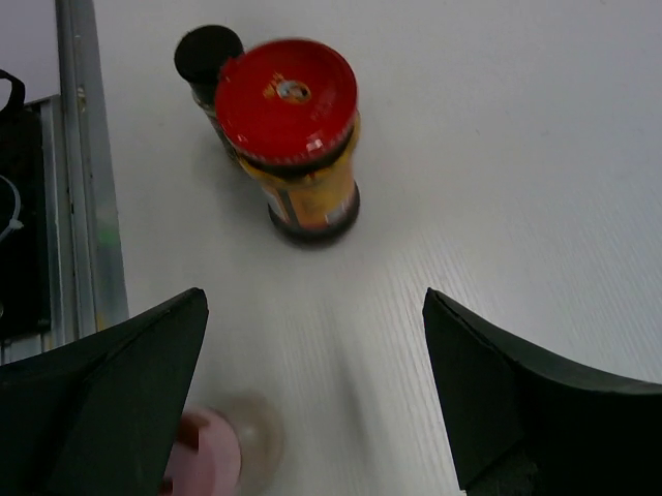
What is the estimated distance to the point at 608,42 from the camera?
336 millimetres

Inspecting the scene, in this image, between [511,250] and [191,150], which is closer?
[511,250]

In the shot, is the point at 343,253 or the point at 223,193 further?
the point at 223,193

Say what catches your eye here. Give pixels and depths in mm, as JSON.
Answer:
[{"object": "thin dark bottle", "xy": [207, 54], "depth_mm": 229}, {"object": "red-lidded jar", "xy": [293, 104], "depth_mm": 181}, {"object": "pink-capped bottle", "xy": [222, 450], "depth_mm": 172}]

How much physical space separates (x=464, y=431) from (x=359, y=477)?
175 millimetres

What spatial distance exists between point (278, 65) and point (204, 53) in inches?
2.72

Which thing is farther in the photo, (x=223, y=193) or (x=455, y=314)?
(x=223, y=193)

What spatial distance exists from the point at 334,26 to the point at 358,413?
0.327 metres

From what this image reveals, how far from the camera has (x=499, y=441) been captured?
0.083 m

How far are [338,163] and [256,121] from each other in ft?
0.143

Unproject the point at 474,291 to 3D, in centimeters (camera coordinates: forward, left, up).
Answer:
(28.1, -9.9, -2.6)

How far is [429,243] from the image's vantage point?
0.294m

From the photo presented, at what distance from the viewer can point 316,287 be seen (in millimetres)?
291

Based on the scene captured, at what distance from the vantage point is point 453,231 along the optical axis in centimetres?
29.6

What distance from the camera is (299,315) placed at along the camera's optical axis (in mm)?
285

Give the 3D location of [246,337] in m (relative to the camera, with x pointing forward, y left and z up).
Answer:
(0.283, 0.059, -0.058)

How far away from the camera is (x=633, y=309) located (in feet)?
0.884

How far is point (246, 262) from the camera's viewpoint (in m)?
0.300
